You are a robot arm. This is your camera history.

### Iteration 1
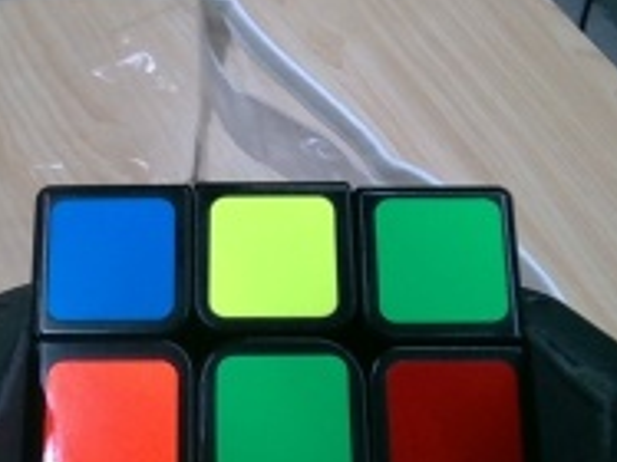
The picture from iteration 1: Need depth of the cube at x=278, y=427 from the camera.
7.7 cm.

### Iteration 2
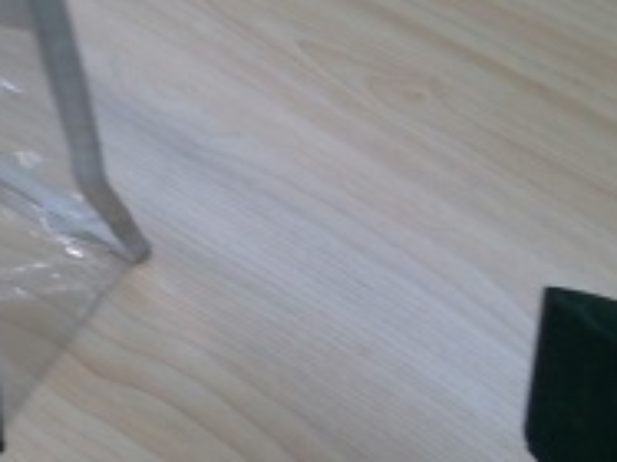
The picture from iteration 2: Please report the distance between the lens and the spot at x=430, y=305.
30.5 cm.
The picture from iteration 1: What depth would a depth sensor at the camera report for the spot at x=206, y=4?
25.1 cm.
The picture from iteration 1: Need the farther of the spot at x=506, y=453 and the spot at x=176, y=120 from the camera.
The spot at x=176, y=120.
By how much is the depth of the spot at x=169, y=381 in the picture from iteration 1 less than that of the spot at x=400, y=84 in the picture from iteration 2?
27.4 cm.
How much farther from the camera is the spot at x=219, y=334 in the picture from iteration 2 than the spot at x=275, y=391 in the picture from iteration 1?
21.3 cm.
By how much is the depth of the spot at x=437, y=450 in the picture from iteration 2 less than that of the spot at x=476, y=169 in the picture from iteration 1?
21.1 cm.
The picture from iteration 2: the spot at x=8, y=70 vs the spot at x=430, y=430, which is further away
The spot at x=8, y=70.
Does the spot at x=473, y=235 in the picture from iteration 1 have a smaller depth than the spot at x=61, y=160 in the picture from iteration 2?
Yes.
